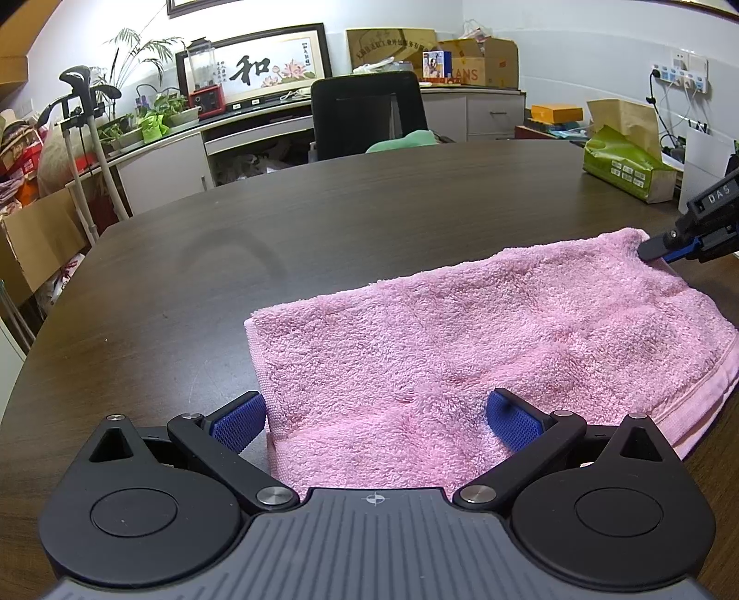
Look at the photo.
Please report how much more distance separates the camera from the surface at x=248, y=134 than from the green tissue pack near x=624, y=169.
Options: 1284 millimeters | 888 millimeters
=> 888 millimeters
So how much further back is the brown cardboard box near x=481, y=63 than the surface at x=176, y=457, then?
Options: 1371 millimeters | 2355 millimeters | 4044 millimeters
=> 1371 millimeters
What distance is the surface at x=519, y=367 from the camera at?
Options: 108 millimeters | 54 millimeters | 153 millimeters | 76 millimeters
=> 153 millimeters
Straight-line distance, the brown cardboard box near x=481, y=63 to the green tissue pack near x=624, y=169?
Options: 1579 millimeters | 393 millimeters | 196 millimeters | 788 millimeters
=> 1579 millimeters
